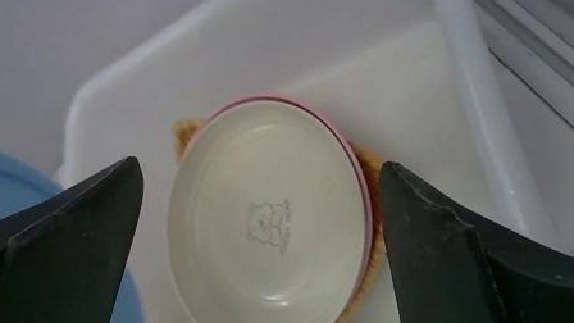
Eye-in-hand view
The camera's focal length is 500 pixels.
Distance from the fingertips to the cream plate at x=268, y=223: 0.270 m.
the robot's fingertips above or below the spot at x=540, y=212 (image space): Above.
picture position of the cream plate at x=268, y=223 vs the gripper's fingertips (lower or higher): Lower.
